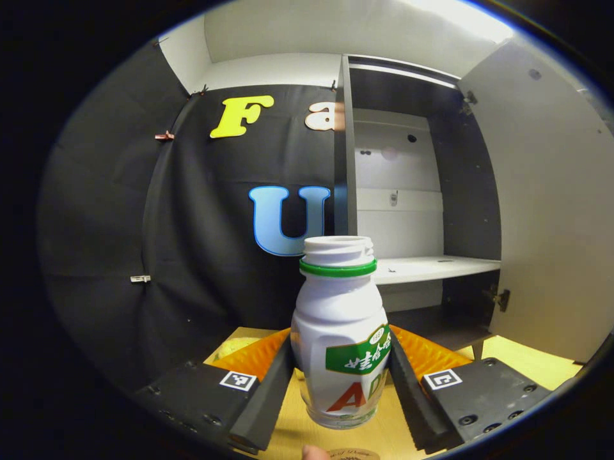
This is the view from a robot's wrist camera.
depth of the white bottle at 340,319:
8.6 centimetres
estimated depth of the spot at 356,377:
8.0 centimetres
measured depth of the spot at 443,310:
48.0 centimetres
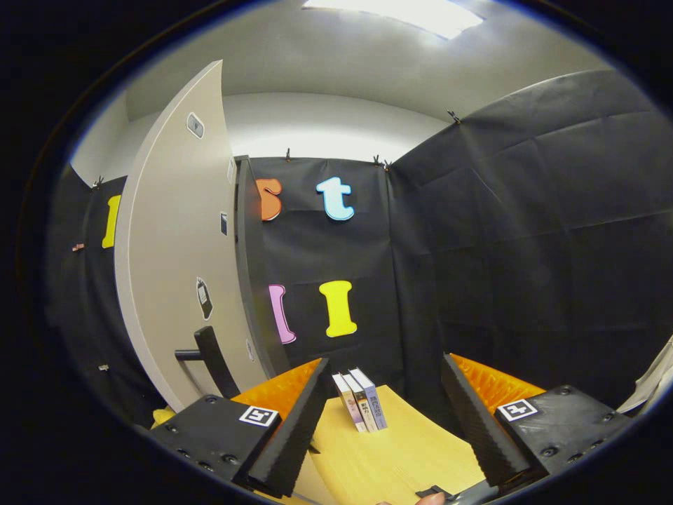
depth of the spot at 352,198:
105.9 centimetres
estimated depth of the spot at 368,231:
103.8 centimetres
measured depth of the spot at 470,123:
56.8 centimetres
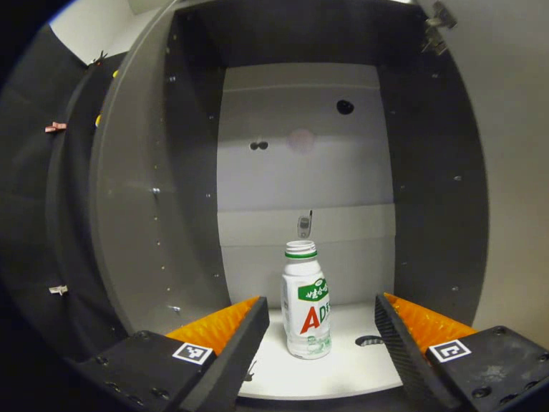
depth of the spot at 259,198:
44.6 centimetres
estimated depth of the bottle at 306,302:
24.9 centimetres
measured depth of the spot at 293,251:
26.6 centimetres
